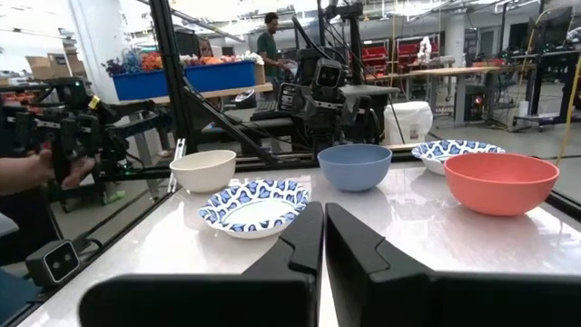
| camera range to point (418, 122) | 129.5 inches |
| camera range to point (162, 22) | 28.8 inches |
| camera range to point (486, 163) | 20.6 inches |
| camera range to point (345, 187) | 23.4 inches |
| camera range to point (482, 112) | 172.5 inches |
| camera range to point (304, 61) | 24.8 inches |
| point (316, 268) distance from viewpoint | 2.4 inches |
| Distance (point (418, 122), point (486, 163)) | 118.1 inches |
